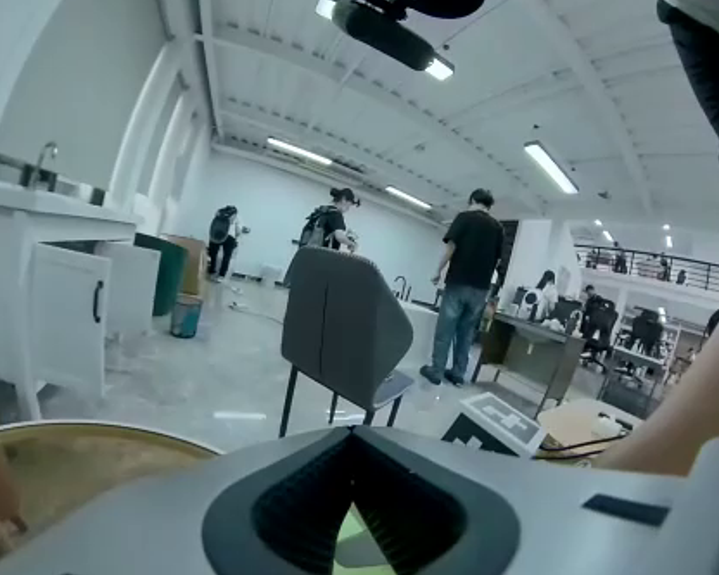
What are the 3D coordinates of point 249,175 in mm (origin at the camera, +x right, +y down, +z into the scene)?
(-1984, -2075, 4307)

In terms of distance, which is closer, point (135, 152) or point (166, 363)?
point (166, 363)

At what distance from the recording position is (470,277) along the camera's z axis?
202.8 cm

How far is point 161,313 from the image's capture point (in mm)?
1841

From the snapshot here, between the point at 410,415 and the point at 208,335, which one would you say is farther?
the point at 208,335

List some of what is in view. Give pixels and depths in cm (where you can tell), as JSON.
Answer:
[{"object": "round glass table", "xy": [16, 465]}, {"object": "grey chair", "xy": [339, 330], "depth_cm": 71.9}]

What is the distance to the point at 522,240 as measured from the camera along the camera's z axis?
4496 mm

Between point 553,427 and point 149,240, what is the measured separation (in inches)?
93.78

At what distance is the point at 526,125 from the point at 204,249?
409.5 centimetres

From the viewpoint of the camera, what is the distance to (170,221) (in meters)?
3.156

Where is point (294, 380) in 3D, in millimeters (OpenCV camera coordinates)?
(-246, 356, 930)

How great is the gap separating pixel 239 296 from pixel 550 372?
384.2 cm

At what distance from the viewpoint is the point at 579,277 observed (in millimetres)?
4015

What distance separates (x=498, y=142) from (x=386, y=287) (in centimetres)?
348.8

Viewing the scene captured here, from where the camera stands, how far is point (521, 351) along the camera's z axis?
233.9 centimetres

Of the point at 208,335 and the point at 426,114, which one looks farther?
the point at 426,114

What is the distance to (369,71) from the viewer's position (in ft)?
7.687

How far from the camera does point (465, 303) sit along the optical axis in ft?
6.902
